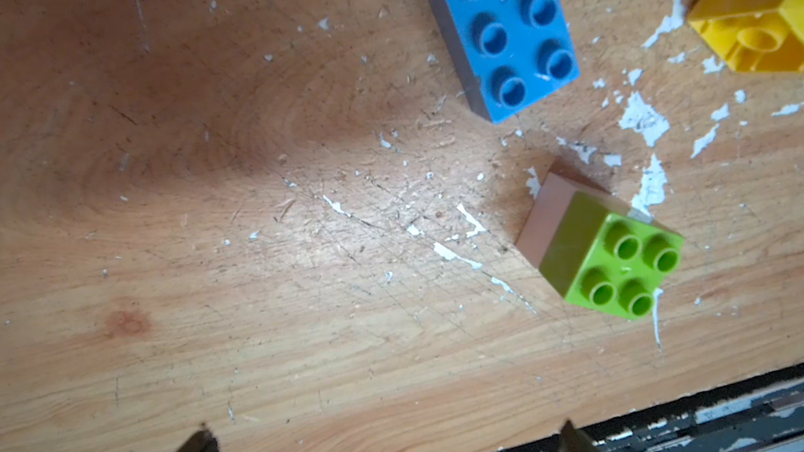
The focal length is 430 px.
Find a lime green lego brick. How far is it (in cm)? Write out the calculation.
Location: (609, 257)
Opposite edges: (583, 305), (632, 218)
Span in the image = sqrt((632 - 583)^2 + (305 - 218)^2) = 100 px
Real span: about 3.0 cm
Distance from the camera = focal length * real span / span in the image = 430 * 3.0 / 100 = 12.9 cm
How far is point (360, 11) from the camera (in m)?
0.140
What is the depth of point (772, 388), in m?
0.242
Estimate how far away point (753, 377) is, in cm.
23.7
